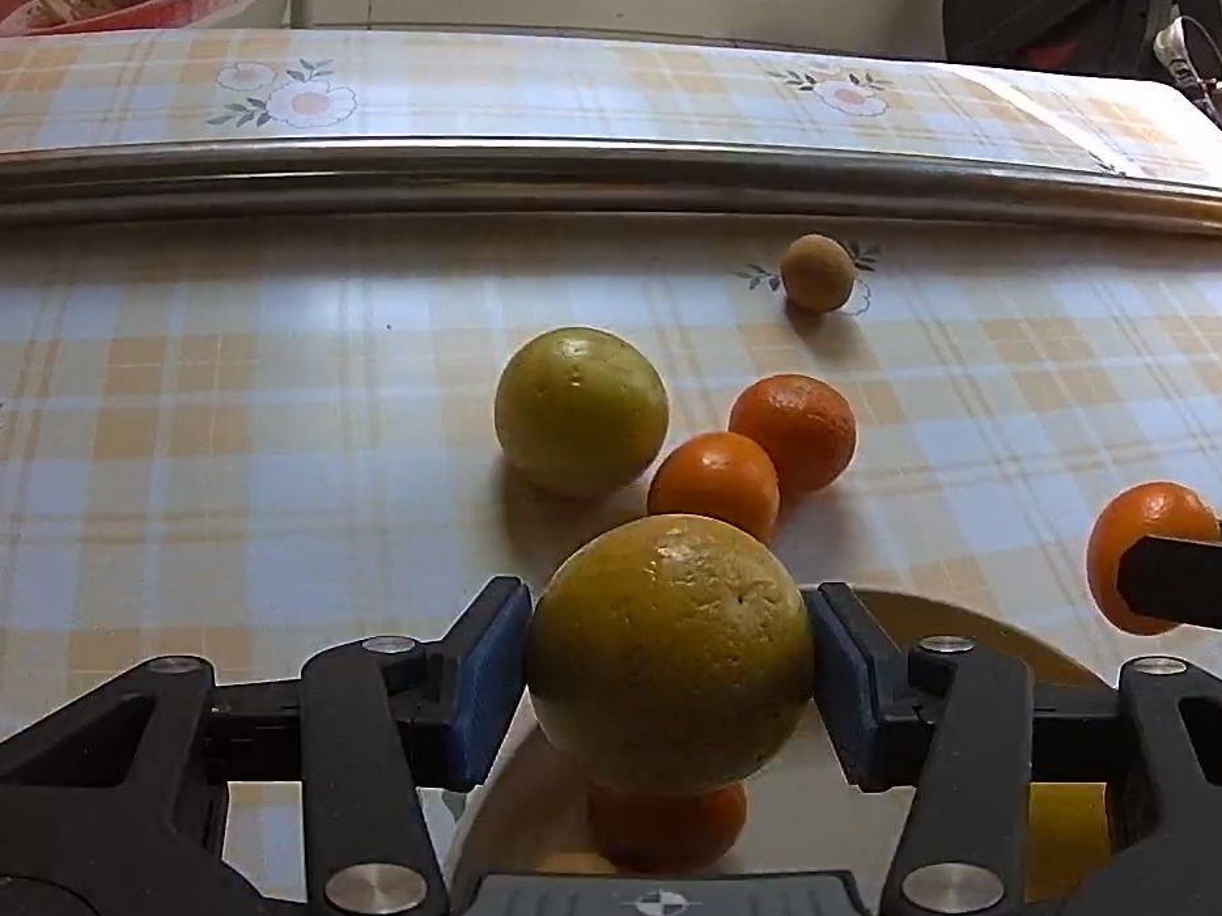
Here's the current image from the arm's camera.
**Question:** From the camera's view, to catch the small brown fruit at pixel (817,274) before it topples sideways into the green-yellow fruit at pixel (581,411), put the support on its left or right side?
**Answer:** left

**Question:** Horizontally speaking, is the small brown fruit at pixel (817,274) between the green-yellow fruit at pixel (581,411) and the left edge of the image?
**Answer:** no

